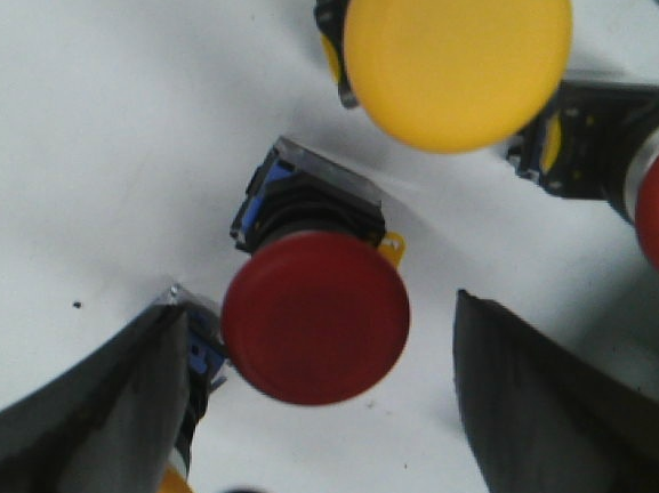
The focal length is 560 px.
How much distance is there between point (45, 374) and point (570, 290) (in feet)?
0.620

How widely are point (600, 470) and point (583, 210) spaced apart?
0.449ft

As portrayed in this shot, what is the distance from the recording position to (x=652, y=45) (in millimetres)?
168

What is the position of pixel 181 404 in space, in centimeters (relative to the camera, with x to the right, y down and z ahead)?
(-3.0, 3.2, 11.5)

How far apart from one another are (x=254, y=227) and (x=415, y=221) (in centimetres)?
6.3

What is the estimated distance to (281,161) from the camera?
15.4 centimetres

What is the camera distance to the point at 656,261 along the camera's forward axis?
114mm

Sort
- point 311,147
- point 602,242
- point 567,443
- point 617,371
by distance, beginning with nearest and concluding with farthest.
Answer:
point 567,443 < point 311,147 < point 602,242 < point 617,371

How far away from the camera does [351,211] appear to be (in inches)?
5.87

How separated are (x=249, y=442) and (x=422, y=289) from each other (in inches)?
3.55

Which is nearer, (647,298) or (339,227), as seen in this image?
(339,227)

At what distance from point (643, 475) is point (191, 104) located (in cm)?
14.4

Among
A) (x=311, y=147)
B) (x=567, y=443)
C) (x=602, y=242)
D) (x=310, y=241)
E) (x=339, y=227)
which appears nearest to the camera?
(x=567, y=443)

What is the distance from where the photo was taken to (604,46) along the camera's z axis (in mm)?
167

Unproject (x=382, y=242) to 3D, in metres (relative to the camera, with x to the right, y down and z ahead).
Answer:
(0.015, -0.001, 0.161)

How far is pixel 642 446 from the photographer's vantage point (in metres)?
0.067

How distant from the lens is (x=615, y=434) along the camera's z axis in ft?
0.230

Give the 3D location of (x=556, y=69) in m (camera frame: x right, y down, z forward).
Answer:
(0.038, -0.030, 0.094)

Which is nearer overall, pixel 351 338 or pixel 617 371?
pixel 351 338

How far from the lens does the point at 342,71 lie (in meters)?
0.128

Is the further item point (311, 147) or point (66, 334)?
point (66, 334)

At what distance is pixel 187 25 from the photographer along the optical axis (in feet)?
0.513

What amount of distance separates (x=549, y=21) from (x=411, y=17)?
2.3cm
